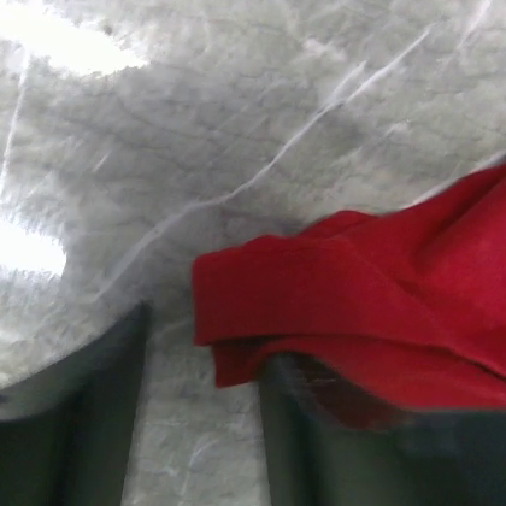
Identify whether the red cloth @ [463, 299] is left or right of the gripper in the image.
right
